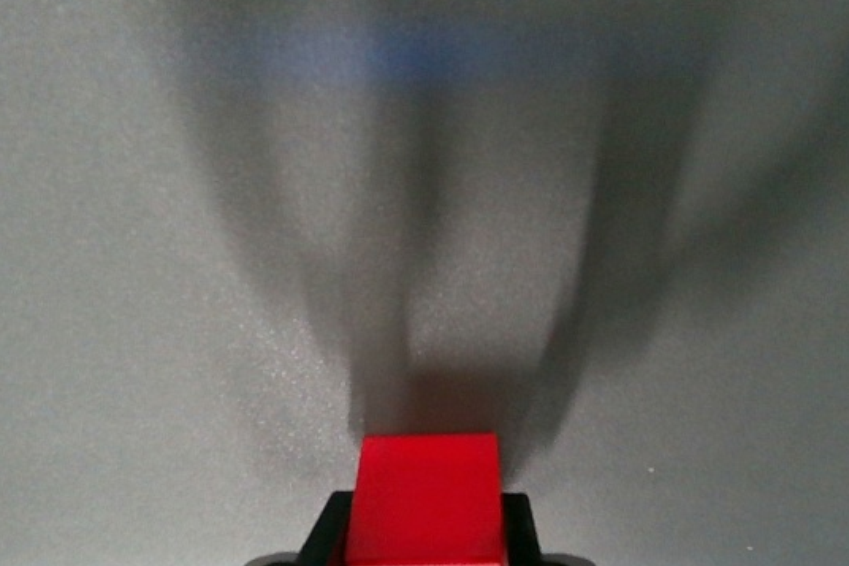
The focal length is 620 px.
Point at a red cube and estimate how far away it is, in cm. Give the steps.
Pixel: (426, 539)
Opposite edges: (348, 537), (502, 533)
Apparent size = sqrt((502 - 348)**2 + (537 - 533)**2) = 154 px
Physical size ~ 3.4 cm
Depth = focal length * physical size / apparent size = 620 * 3.4 / 154 = 13.7 cm
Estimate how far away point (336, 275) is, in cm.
12.6
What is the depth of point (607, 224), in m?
0.119
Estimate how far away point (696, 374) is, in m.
0.144
